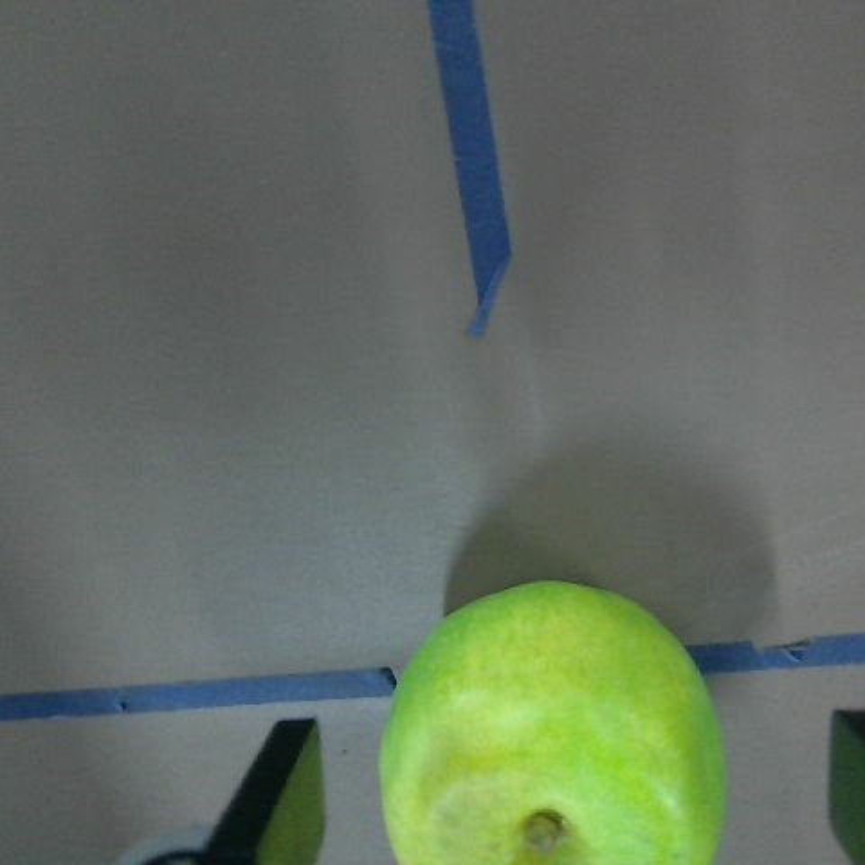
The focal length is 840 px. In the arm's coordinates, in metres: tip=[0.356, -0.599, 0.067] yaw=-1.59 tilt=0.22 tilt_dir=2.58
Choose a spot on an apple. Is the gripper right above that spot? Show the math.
Apple: pixel (554, 732)
Where the gripper would land: (574, 670)
Gap right in the image ≈ -0.004 m
Gap up in the image ≈ -0.011 m
Image right, in the arm's axes = (cos(yaw), sin(yaw)) = (cos(-1.59), sin(-1.59)) = (-0.019, -1.000)
Image up, in the arm's axes = (-sin(yaw), cos(yaw)) = (1.000, -0.019)
Move = gap right * image right + gap up * image up = -0.004 * (-0.019, -1.000) + (-0.011) * (1.000, -0.019) = (-0.011, 0.004) m
Target = tip + move = (0.356, -0.599) + (-0.011, 0.004) = (0.345, -0.595) m
Length of the move = sqrt((-0.011)^2 + 0.004^2) = 0.012 m
Lined up (within 0.02 m)? 0.012 < 0.02, so yes
